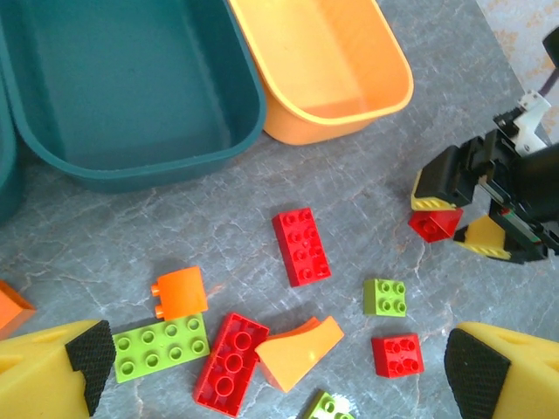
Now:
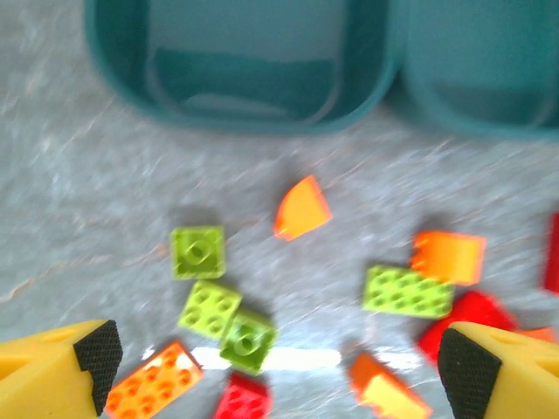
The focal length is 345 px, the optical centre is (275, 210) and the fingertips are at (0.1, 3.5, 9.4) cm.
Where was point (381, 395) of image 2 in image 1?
out of view
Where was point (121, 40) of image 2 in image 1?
out of view
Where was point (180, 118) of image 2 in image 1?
out of view
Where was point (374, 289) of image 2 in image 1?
[120, 357]
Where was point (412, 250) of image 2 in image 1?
[155, 300]
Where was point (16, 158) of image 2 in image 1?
out of view
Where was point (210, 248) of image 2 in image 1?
out of view
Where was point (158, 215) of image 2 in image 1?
out of view
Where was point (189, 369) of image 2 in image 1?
out of view
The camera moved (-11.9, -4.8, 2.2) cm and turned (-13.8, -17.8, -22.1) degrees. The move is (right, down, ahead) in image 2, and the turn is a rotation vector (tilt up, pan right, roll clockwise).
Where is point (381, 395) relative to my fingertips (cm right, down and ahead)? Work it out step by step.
Same point in image 1: out of view, so can't triangulate
Estimated depth ~ 22.9 cm
Right of the camera ~ 7.1 cm
Down from the camera ~ 12.5 cm
Offset = (right, down, depth) - fingertips = (7.1, 12.5, 22.9) - (0.1, 3.5, 9.4) = (7.0, 9.0, 13.5) cm
Between the fingers? no
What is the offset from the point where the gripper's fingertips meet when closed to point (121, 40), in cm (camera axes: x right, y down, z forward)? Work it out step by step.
Same point in image 1: out of view, so can't triangulate
Estimated depth ~ 19.9 cm
Right of the camera ~ -9.0 cm
Down from the camera ~ -9.9 cm
Offset = (right, down, depth) - fingertips = (-9.0, -9.9, 19.9) - (0.1, 3.5, 9.4) = (-9.1, -13.4, 10.5) cm
Between the fingers? no
